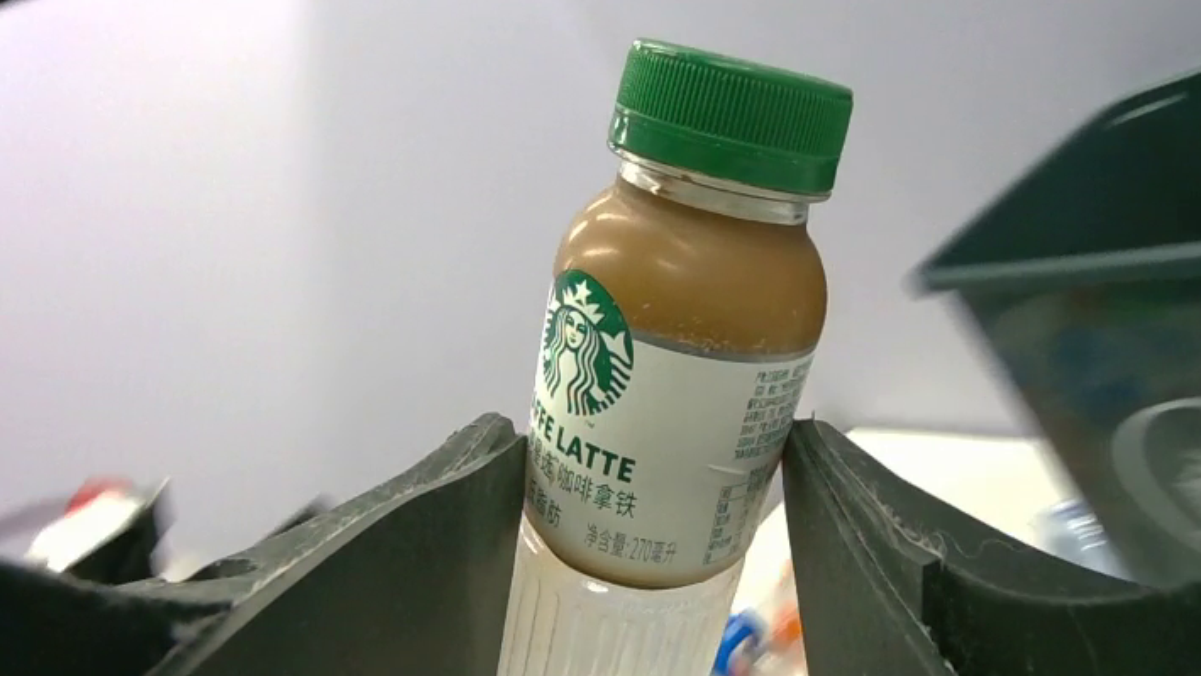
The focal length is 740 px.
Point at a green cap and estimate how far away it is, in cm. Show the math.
Pixel: (732, 114)
Edges: (617, 93), (843, 145)
Size in the image = √((843 − 617)² + (145 − 93)²) = 232 px
Actual size ≈ 3.4 cm
Distance from the camera = focal length × actual size ÷ size in the image = 740 × 3.4 ÷ 232 = 10.8 cm
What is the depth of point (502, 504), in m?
0.13
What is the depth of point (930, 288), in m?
0.46
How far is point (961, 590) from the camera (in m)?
0.06
